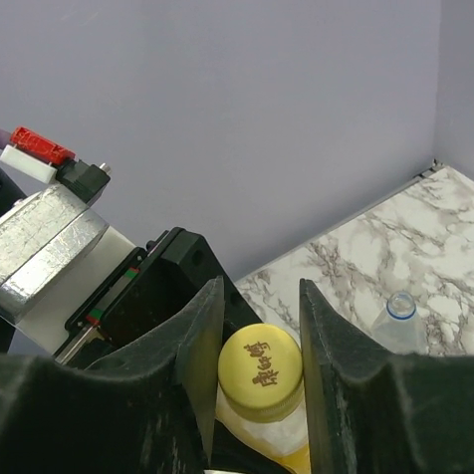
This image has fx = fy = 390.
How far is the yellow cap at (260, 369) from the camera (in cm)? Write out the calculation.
Physical size ~ 3.0 cm
Opposite edges: (260, 324), (260, 421)
Size in the image = 421 - 324 = 97 px
Depth = focal length * physical size / size in the image = 390 * 3.0 / 97 = 12.1 cm
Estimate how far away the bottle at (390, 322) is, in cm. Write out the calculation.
Physical size ~ 6.0 cm
Opposite edges: (373, 322), (421, 322)
Size in the image = 421 - 373 = 48 px
Depth = focal length * physical size / size in the image = 390 * 6.0 / 48 = 48.8 cm
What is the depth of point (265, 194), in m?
0.732
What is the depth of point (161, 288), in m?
0.187
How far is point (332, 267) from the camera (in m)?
0.754
